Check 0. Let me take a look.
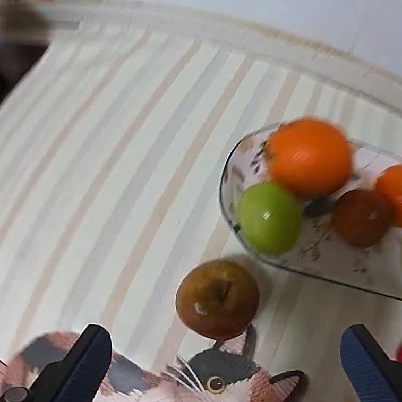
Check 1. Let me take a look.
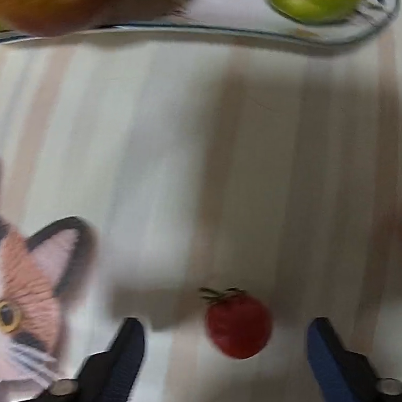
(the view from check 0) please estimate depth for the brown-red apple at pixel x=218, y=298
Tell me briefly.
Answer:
Depth: 23.9 cm.
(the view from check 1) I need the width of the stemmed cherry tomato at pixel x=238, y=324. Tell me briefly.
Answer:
Somewhere near 2.6 cm.
